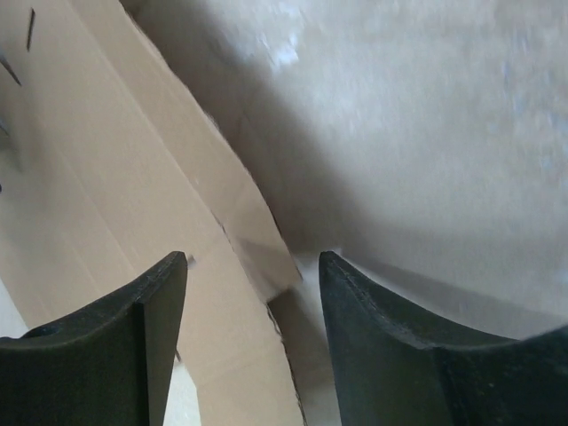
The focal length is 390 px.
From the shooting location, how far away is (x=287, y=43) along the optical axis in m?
0.15

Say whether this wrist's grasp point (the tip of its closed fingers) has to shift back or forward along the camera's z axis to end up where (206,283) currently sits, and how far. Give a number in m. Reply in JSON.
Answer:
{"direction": "forward", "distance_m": 0.046}

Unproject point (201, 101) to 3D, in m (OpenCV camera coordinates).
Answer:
(-0.039, -0.051, 0.177)

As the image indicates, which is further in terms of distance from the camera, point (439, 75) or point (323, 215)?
point (323, 215)

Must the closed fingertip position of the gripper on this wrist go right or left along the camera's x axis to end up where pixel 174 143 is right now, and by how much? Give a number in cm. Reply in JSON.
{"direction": "left", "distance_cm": 4.0}

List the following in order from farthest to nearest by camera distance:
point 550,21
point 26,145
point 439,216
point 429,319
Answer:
point 26,145, point 439,216, point 550,21, point 429,319

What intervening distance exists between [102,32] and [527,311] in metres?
0.22

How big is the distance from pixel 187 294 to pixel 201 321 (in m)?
0.02

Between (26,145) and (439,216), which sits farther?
(26,145)

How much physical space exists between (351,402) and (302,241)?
76mm

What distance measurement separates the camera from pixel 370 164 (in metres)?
0.14

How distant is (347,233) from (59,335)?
0.11 metres

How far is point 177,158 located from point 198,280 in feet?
0.21

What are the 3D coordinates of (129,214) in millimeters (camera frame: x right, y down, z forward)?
(-91, 1, 220)

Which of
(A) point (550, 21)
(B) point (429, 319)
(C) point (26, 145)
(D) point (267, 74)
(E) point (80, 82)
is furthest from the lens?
(C) point (26, 145)

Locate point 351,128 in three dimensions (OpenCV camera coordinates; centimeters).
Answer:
(2.5, -3.1, 14.4)

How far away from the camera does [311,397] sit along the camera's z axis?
0.603ft

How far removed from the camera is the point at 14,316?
14.29 inches

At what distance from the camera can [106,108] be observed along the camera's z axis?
0.680 feet

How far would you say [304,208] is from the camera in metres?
0.16

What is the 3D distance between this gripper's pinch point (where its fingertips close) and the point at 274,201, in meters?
0.03

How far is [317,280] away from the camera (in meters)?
0.17

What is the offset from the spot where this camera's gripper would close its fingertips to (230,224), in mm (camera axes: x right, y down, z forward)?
(-12, -13, 27)

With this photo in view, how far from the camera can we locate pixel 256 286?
0.18 metres

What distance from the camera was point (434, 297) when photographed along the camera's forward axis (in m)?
0.14

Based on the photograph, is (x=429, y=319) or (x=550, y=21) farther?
(x=550, y=21)

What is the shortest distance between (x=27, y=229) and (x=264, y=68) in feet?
0.85
